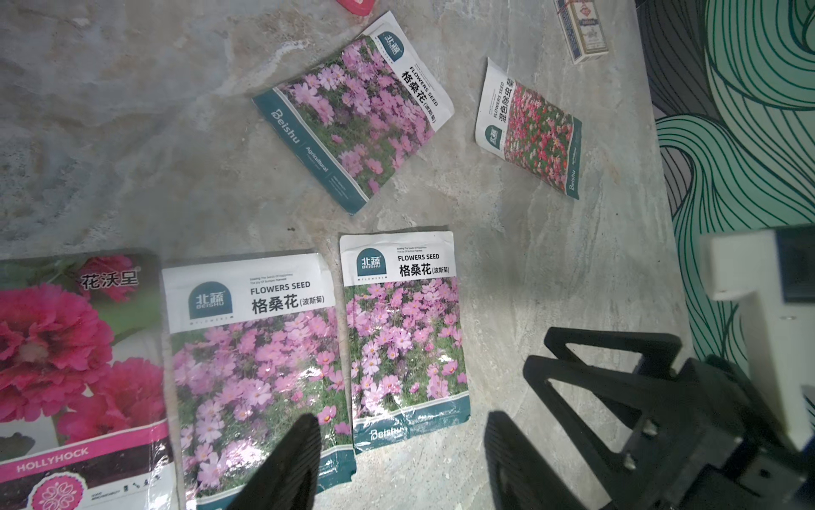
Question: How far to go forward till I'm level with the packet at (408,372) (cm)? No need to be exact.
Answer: 13

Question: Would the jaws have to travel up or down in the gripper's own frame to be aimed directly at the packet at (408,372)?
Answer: down

